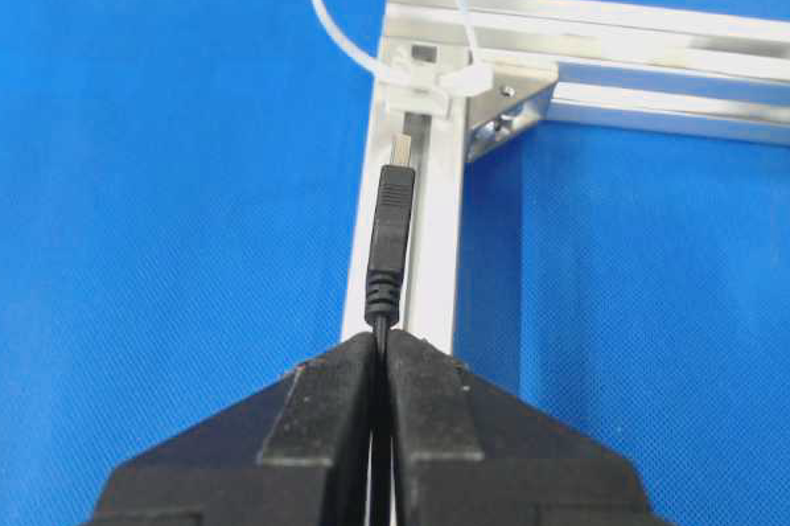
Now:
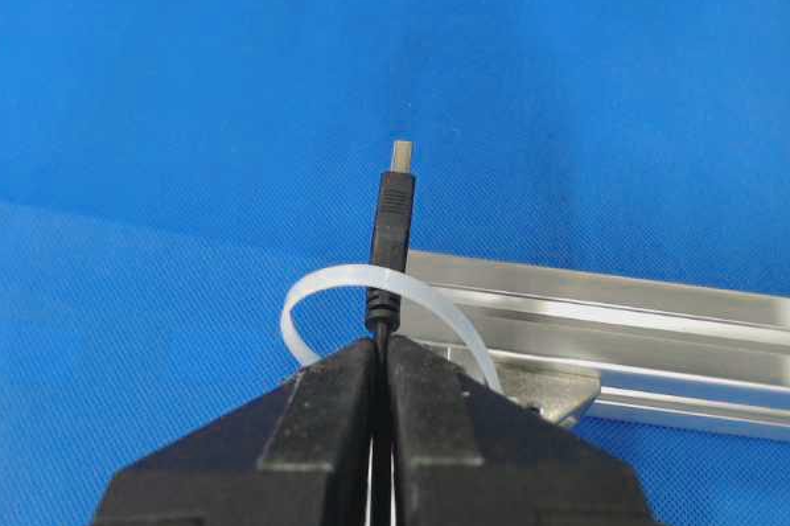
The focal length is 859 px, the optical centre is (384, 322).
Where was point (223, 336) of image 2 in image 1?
[260, 71]
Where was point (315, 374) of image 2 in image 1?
on the gripper
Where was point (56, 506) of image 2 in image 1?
[133, 182]
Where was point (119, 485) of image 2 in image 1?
on the gripper
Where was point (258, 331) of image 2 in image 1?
[287, 67]
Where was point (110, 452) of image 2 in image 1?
[173, 147]
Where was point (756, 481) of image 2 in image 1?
[683, 163]
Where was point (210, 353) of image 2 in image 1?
[250, 82]
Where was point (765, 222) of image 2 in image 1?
out of view
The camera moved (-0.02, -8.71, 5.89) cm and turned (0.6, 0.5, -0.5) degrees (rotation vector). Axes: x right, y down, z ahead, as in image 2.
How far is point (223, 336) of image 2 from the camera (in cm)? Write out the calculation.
In image 1: (260, 71)
Lens distortion: small
Without the rotation = (260, 71) rotated by (-0.6, -0.5, 0.5) degrees = (255, 79)
Disparity in y = 79 - 336 = -257 px
Pixels from centre = 79 - 322 = -243 px
Depth = (focal length × move down - pixels from centre × move ahead) / disparity = (859 × (-8.71) - (-243) × 5.89) / (-257) = (-7481.89 - (-1431.27)) / (-257) = -6050.62 / (-257) = 23.5 cm
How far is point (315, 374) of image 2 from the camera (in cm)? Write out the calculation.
In image 1: it moves with the camera, so can't triangulate
Estimated depth ≈ 12.7 cm
